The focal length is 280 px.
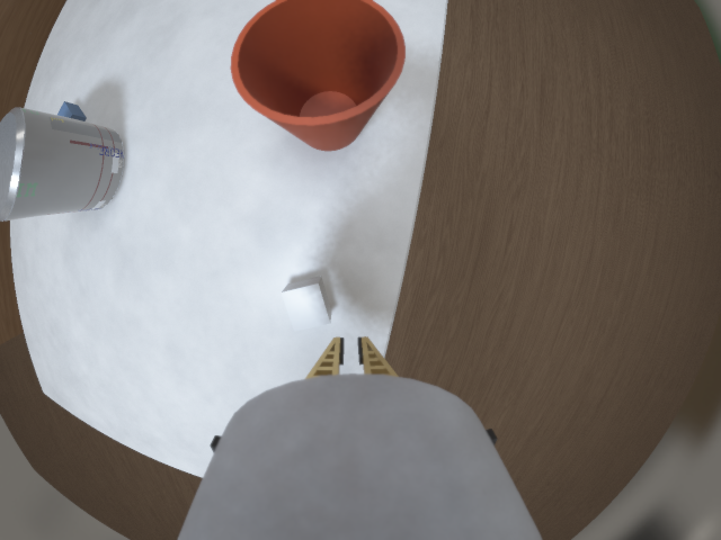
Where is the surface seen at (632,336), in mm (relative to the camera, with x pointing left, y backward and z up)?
(-1590, -1059, -392)

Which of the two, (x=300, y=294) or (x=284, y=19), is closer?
(x=284, y=19)

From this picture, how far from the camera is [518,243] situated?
89.7cm

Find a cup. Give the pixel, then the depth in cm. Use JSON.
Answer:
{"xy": [319, 66], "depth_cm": 13.1}

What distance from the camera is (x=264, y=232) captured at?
185 millimetres

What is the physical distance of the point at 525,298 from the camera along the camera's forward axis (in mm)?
946

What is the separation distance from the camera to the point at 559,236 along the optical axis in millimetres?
900

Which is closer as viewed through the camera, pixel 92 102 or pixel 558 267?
pixel 92 102

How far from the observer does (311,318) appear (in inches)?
7.03

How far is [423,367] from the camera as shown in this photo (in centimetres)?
98.2

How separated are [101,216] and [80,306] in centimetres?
10.8

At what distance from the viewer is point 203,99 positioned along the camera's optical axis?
0.160m

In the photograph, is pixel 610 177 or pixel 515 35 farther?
pixel 610 177

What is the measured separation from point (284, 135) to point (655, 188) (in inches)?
72.06

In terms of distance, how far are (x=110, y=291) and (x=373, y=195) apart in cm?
25.0

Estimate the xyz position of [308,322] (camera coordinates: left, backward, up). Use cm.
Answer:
(3.4, -17.9, -3.4)

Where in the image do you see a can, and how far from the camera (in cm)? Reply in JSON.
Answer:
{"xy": [77, 170], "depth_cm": 11.2}

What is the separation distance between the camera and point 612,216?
89.4 centimetres

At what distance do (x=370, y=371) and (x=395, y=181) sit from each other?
0.125 meters
